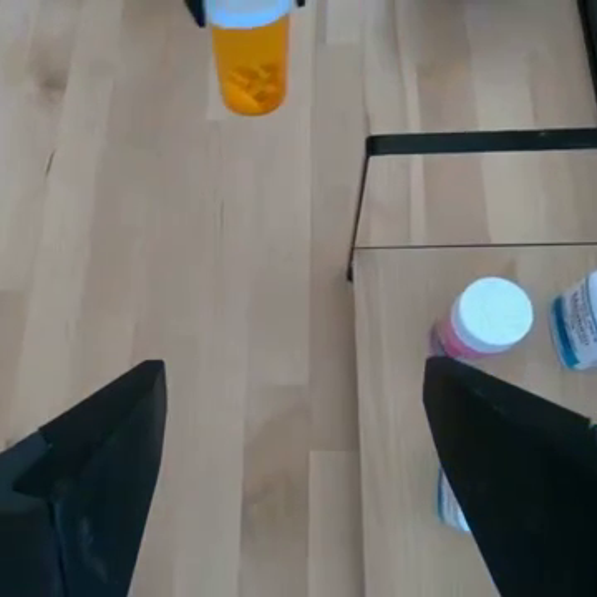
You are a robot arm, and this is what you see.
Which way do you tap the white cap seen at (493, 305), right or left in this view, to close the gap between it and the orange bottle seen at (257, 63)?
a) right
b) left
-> b
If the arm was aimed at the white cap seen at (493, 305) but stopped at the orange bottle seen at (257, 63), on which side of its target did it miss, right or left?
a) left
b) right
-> a
